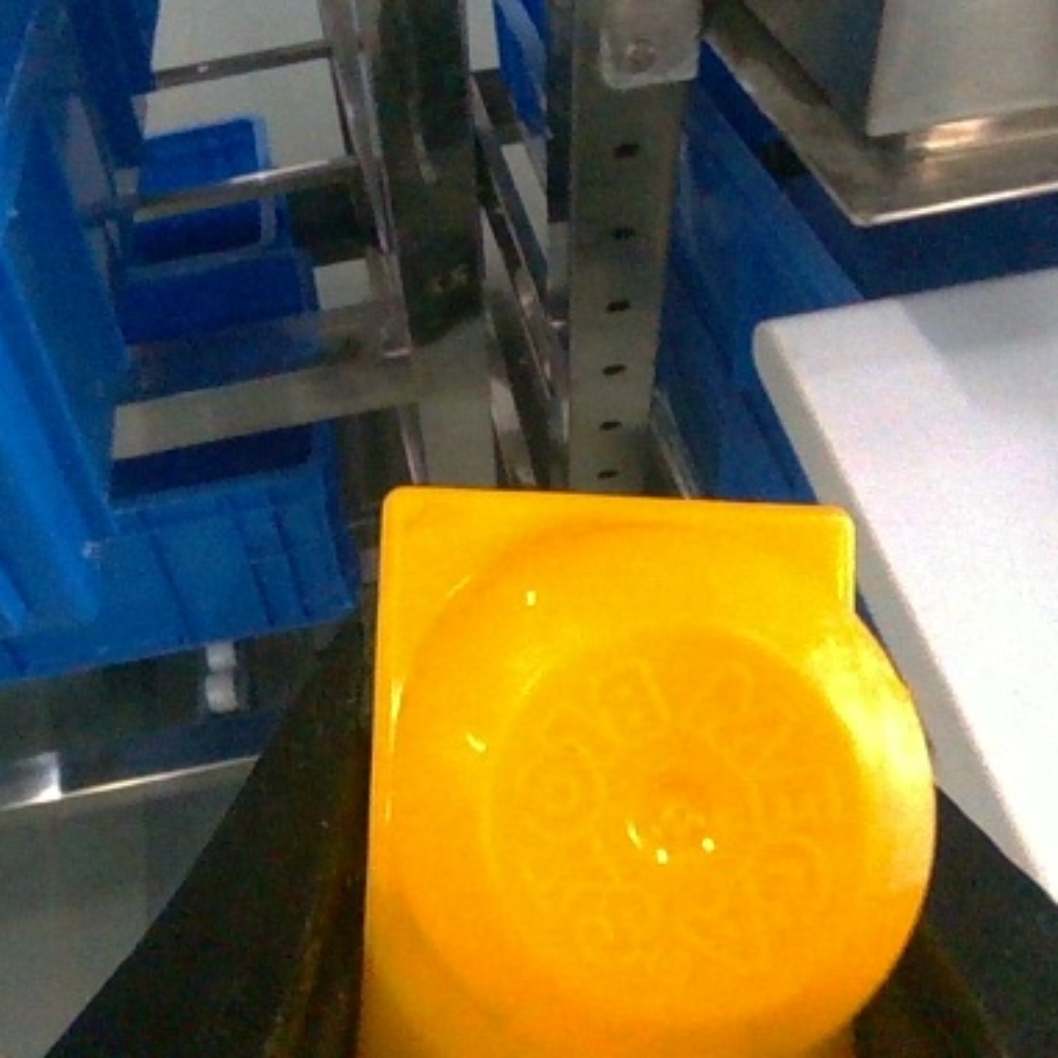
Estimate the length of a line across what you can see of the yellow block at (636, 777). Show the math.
Actual size ≈ 3.2 cm
Edge pixels: (373, 777), (931, 777)
Size in the image = 931 − 373 = 558 px
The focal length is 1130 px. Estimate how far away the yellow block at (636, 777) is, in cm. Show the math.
Depth = focal length × actual size / size in the image = 1130 × 3.2 / 558 = 6.5 cm
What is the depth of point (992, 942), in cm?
6.4
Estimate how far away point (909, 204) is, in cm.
33.9
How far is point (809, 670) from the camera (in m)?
0.061
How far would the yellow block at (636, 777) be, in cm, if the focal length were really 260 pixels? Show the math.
Depth = focal length × actual size / size in the image = 260 × 3.2 / 558 = 1.5 cm
